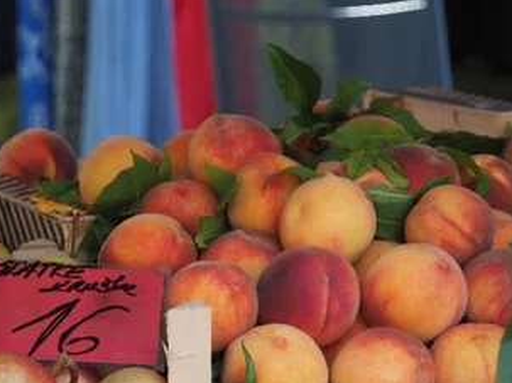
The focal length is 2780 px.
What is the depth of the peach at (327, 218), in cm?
203.5
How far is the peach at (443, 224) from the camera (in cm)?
204.9
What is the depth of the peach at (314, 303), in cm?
196.7
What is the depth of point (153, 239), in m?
2.037
